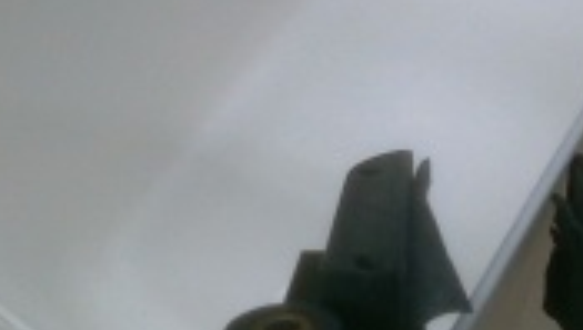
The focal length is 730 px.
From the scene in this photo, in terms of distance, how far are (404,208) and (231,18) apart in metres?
0.225

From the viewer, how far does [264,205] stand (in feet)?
0.895

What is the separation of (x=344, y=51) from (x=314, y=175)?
0.187 feet

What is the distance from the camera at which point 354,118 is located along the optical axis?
280mm

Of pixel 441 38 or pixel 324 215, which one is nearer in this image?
pixel 324 215

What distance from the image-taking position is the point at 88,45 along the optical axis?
26.9cm

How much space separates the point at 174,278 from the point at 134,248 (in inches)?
0.83

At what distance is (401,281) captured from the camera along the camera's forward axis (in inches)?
2.94

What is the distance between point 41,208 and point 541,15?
20.1 centimetres

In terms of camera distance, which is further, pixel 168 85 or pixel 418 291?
pixel 168 85

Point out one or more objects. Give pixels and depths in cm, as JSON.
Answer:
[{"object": "bin", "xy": [134, 18], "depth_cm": 27.7}]

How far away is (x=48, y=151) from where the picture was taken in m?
0.272

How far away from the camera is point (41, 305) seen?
266 mm

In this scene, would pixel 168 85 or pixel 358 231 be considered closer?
pixel 358 231

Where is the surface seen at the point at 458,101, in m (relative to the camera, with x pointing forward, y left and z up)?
(0.271, -0.064, 0.024)

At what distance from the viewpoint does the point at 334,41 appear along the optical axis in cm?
30.1

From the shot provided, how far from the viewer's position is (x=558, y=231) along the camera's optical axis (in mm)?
90

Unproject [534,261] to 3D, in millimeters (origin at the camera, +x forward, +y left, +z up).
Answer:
(99, -34, -14)
